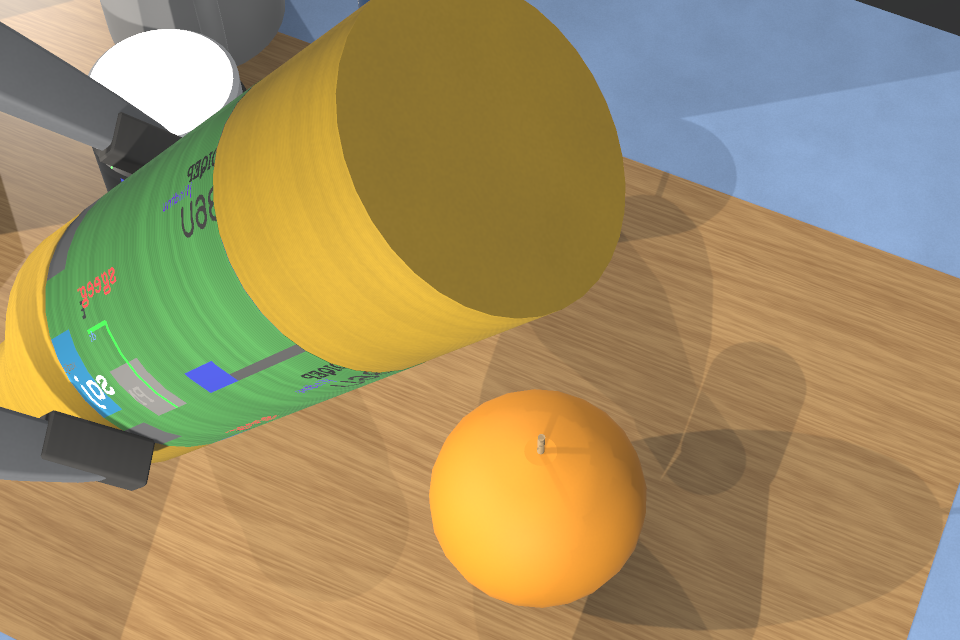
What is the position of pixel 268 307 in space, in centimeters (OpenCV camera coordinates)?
(-3.6, -0.2, 25.8)

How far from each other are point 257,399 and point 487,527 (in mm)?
236

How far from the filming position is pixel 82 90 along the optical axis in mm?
332

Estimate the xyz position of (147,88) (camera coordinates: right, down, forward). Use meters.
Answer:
(-0.124, -0.086, 0.560)

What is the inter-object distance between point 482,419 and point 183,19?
0.257 meters

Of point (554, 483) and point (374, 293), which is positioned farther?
point (554, 483)

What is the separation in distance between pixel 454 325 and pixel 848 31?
1.726 feet

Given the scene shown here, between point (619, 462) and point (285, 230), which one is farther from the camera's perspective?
point (619, 462)

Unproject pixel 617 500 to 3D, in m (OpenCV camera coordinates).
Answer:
(0.047, 0.062, 0.520)

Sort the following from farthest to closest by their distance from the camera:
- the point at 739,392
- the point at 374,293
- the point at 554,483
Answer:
the point at 739,392 > the point at 554,483 > the point at 374,293

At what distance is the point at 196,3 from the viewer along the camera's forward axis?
62.7 centimetres

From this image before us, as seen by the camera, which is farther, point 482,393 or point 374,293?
point 482,393

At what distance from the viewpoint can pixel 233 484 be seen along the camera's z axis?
1.943 ft

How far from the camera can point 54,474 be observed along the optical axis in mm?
307

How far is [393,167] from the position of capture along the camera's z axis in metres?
0.234

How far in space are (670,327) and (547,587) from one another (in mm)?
152

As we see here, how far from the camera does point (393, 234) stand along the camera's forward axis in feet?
0.758

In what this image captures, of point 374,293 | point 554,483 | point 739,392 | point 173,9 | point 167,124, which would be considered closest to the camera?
point 374,293

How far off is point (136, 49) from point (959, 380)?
1.158ft

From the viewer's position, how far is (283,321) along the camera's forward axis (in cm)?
25.9

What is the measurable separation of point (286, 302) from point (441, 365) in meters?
0.367

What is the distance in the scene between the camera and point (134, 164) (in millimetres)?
337

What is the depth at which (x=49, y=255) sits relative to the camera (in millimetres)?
324
